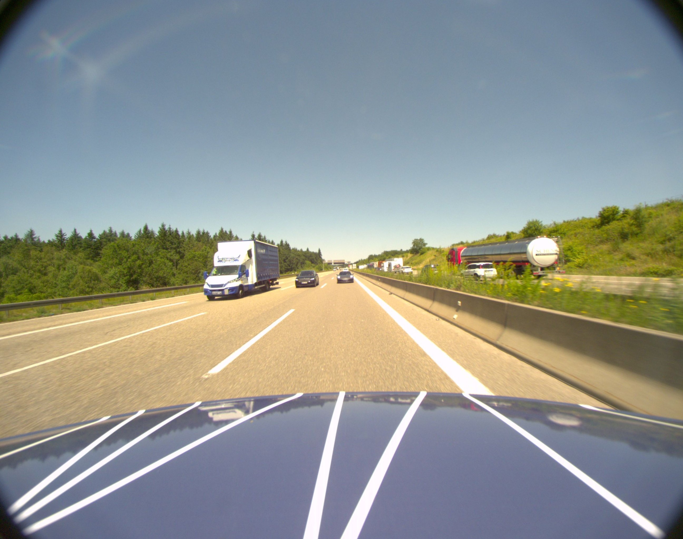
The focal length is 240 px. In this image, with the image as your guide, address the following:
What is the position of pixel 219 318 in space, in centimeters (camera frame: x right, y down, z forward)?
(-456, 173, 887)

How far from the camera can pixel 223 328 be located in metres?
7.29

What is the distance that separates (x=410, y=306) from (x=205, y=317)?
320 inches

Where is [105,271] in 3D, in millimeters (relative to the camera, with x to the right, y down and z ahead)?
(-61922, -158, 62486)

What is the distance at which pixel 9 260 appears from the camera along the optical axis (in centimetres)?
4993

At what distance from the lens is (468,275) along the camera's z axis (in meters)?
7.49

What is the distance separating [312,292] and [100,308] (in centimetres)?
1269

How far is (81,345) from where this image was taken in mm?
6029

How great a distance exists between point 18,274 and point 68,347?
77.4 metres

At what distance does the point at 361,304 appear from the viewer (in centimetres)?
1100

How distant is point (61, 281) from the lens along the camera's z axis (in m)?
56.1

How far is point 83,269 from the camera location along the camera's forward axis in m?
52.5

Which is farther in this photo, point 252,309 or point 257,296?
point 257,296

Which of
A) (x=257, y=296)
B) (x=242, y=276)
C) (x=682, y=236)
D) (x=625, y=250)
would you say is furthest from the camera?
(x=625, y=250)

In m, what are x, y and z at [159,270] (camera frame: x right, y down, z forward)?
(-50.06, -0.42, 65.45)

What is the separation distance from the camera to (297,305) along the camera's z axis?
1144 centimetres

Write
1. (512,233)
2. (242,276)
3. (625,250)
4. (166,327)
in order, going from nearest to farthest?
(166,327)
(242,276)
(625,250)
(512,233)

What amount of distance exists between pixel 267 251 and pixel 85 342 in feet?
44.9

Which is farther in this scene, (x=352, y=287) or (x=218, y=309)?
(x=352, y=287)

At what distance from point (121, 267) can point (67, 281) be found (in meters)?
9.94

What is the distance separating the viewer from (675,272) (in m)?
16.7

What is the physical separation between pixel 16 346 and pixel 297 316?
287 inches
